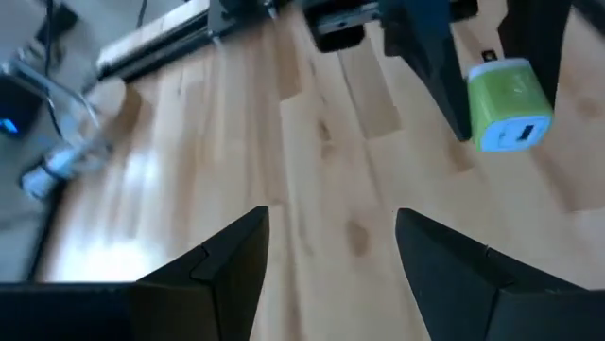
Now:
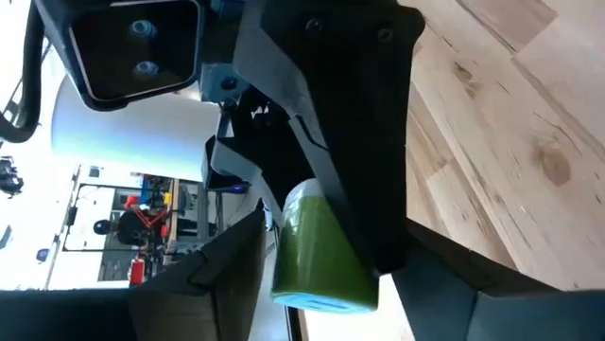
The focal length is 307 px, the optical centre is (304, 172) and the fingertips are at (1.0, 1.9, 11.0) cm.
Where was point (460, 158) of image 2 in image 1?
[293, 204]
